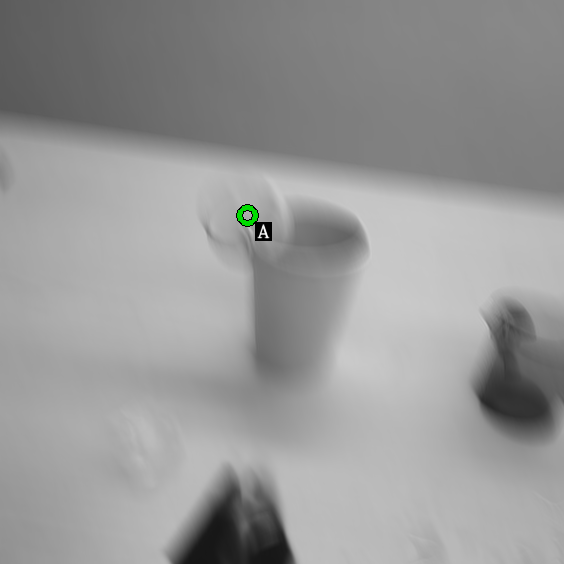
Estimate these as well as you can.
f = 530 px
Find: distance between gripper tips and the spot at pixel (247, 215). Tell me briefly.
The straight-line distance between the gripper tips and the spot at pixel (247, 215) is 23.5 centimetres.
